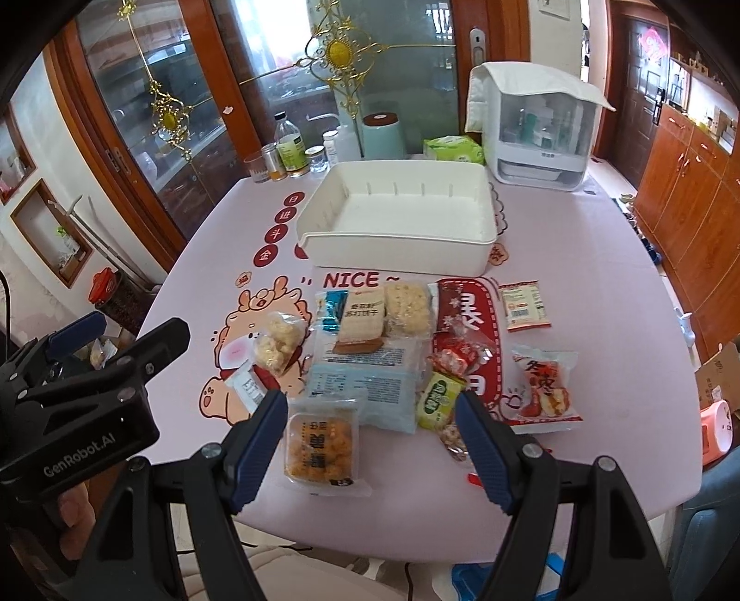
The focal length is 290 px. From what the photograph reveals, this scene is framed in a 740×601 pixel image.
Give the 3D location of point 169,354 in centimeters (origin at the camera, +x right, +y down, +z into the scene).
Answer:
(-9.4, 1.7, 10.6)

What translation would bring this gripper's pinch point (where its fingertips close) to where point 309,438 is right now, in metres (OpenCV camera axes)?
(-0.069, 0.096, 0.159)

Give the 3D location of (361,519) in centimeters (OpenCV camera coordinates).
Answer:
(-1.1, 23.6, 27.1)

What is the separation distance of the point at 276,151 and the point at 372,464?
2.574 ft

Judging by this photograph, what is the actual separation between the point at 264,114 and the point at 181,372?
742 mm

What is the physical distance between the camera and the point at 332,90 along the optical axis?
22.96 inches

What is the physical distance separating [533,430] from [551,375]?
67mm

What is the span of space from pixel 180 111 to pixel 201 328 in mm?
817

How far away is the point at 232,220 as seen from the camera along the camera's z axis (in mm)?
661

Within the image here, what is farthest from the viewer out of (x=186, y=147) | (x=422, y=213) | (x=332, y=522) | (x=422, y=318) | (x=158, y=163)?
(x=158, y=163)

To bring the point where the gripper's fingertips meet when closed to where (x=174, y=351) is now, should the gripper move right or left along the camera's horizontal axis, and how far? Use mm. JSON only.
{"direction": "left", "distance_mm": 95}

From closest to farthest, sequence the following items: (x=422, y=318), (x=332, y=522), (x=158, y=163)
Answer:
(x=332, y=522), (x=422, y=318), (x=158, y=163)

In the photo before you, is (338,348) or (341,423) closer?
(341,423)

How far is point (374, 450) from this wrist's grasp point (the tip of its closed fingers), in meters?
0.23

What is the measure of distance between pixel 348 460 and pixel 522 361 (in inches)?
9.18

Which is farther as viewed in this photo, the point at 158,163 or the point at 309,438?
the point at 158,163

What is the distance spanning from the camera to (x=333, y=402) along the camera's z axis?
313 millimetres

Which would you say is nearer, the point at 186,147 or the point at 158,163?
the point at 186,147

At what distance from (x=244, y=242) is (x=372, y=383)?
0.47 metres

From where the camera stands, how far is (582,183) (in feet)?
1.82

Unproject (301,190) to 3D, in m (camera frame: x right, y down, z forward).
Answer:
(-0.182, -0.335, 0.674)

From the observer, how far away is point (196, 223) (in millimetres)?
1082

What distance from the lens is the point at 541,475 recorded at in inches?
2.42

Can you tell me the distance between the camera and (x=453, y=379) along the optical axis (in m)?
0.33

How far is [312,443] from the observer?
11.21 inches

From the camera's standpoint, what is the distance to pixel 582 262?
41.5 centimetres

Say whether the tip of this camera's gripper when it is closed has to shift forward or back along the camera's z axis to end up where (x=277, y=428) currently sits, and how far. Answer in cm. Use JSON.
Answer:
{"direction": "back", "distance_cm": 2.6}
